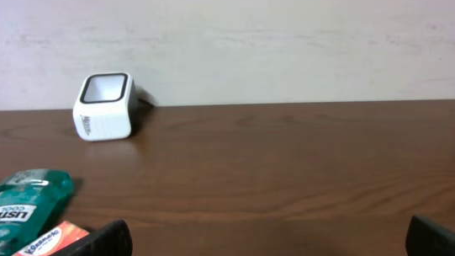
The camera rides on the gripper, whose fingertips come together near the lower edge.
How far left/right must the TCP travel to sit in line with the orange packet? 7.7 inches left or so.
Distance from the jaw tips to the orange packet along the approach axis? About 5.2 inches.
